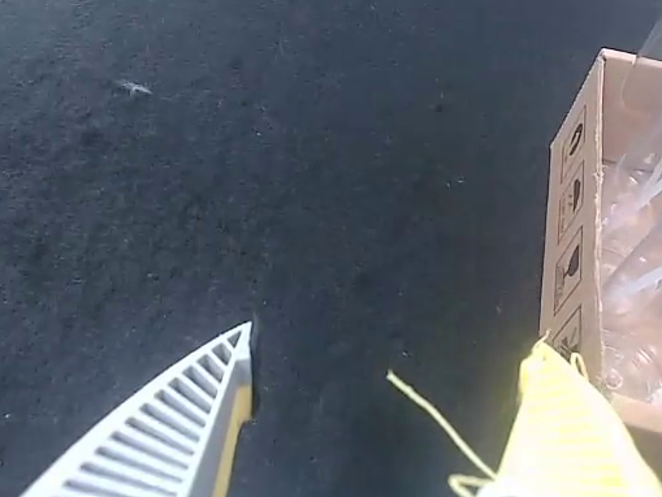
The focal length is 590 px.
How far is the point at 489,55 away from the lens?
31.1 cm

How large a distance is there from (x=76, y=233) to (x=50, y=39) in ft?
0.394

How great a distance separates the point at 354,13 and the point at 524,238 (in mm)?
160

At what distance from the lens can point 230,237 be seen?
0.750ft

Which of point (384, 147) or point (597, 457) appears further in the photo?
point (384, 147)

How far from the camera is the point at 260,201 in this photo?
0.788ft

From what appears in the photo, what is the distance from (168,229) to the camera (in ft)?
0.746

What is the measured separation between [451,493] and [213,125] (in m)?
0.175

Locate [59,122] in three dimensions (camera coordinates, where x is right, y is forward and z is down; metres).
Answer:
(-0.118, 0.253, -0.054)

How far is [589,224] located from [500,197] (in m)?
0.068

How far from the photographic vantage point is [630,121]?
240 millimetres

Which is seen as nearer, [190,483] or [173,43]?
[190,483]

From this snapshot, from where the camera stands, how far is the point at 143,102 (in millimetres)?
265

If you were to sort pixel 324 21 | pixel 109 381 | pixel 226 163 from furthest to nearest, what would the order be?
1. pixel 324 21
2. pixel 226 163
3. pixel 109 381

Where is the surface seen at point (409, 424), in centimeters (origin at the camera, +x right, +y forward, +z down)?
(2.5, 19.5, 5.7)

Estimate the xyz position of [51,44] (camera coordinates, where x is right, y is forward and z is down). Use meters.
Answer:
(-0.135, 0.280, -0.098)

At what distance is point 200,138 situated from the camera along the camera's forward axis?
256 mm

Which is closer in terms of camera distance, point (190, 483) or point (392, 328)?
point (190, 483)

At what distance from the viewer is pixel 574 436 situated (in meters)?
0.101

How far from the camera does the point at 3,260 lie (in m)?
0.213

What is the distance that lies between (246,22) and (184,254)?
147mm

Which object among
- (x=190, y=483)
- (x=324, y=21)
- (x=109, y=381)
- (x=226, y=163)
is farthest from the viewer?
(x=324, y=21)

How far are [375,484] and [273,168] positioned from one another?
131 millimetres
